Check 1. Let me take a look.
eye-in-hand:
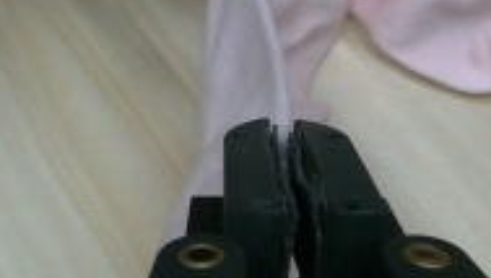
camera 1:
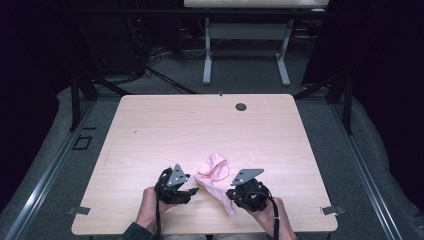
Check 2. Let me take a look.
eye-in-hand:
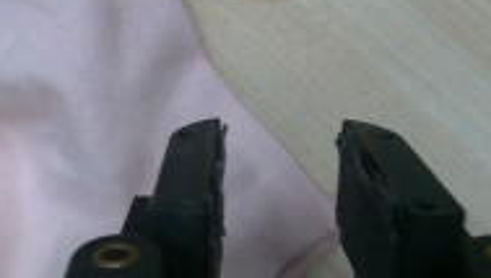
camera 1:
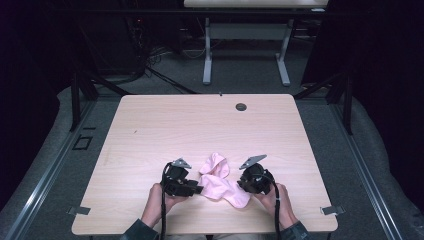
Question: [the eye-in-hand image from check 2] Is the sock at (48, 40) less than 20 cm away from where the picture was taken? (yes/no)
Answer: Yes

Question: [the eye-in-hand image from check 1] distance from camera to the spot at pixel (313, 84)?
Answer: The spot at pixel (313, 84) sits about 20.5 cm away.

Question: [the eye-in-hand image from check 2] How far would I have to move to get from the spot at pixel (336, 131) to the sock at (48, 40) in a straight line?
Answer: I get 7.5 cm.

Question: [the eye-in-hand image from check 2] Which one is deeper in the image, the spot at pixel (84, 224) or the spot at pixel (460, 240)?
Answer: The spot at pixel (84, 224) is further away.

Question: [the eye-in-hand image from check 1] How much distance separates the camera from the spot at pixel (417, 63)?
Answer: The depth is 20.9 cm.

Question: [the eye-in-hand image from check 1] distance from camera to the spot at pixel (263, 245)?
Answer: Looks like 7.7 cm.

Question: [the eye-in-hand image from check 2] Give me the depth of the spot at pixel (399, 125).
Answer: Maybe 14.3 cm.

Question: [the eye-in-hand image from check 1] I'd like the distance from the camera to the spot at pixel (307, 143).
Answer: Estimated at 9.4 cm.

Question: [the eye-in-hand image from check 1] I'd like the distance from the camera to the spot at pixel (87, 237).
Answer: About 18.6 cm from the camera.

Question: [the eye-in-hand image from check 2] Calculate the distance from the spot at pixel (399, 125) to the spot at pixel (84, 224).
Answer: Around 8.0 cm.

